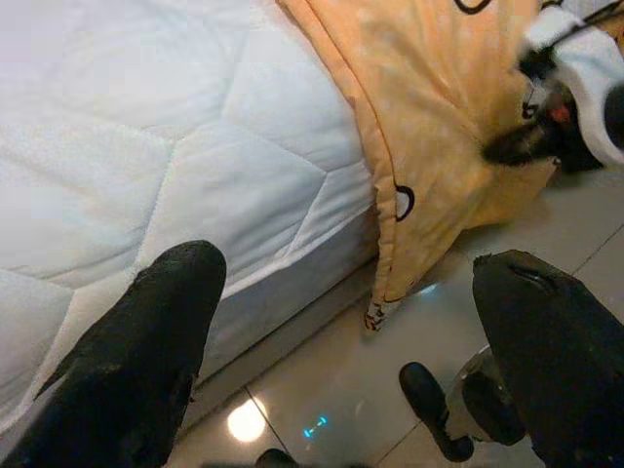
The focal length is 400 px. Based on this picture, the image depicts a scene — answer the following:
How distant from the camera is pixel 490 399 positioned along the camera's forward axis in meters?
0.451

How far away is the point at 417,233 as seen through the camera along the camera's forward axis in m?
0.397

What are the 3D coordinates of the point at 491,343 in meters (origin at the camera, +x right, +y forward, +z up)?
(0.040, 0.091, -0.024)

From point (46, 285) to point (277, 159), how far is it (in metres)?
0.157

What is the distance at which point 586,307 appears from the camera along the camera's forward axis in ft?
0.229

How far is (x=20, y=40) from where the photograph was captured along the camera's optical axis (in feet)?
0.859

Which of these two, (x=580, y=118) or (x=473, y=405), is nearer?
(x=580, y=118)

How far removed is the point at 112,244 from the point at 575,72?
0.305 metres

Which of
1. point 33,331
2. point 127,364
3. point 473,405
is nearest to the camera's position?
point 127,364

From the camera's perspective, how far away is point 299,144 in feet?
0.922

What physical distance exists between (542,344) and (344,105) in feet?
0.815

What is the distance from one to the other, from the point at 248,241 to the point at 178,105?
3.94 inches

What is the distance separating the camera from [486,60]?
342 mm

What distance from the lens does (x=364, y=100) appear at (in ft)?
0.958

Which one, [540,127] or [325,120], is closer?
[325,120]

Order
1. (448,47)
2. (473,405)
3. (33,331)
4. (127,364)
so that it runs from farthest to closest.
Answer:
(473,405) > (448,47) > (33,331) > (127,364)

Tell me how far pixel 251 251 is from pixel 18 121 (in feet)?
0.530

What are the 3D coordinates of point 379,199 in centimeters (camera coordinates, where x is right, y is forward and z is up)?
(5.5, 34.3, 3.2)

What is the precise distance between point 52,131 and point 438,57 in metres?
0.280

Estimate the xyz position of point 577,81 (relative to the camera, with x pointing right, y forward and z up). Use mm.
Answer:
(167, 254, 99)

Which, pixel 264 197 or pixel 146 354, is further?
pixel 264 197

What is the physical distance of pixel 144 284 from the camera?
0.077 m

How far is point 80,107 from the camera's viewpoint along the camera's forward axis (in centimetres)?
24.6
